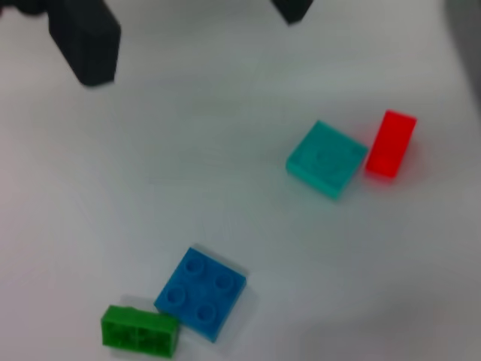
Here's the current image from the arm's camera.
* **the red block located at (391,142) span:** 3.2 centimetres
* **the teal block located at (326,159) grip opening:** 3.1 centimetres
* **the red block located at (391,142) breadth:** 1.5 centimetres
